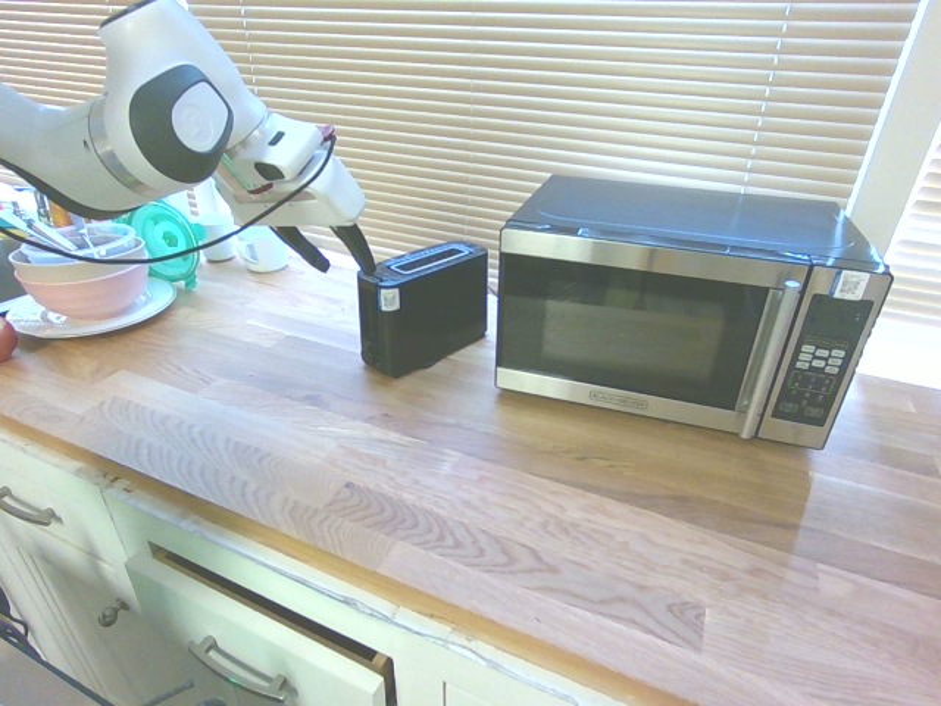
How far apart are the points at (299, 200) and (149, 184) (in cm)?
16.2
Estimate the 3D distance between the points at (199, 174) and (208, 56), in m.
0.118
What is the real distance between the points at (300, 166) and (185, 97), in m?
0.120
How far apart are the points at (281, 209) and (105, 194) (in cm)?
18.8
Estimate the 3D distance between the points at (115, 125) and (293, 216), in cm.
21.9
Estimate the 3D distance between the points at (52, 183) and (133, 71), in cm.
12.7
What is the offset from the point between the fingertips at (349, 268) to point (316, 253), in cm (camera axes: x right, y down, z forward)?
-4.4, -2.0, 0.4
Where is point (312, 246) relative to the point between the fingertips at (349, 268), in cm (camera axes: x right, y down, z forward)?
-4.7, -2.8, -0.3
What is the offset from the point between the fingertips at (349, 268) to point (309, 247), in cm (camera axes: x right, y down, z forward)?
-5.0, -2.6, -0.7
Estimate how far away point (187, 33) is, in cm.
51.5
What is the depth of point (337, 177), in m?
0.604
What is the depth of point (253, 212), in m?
0.702
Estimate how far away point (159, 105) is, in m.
0.467
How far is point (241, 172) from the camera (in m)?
0.595
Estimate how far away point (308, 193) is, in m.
0.623
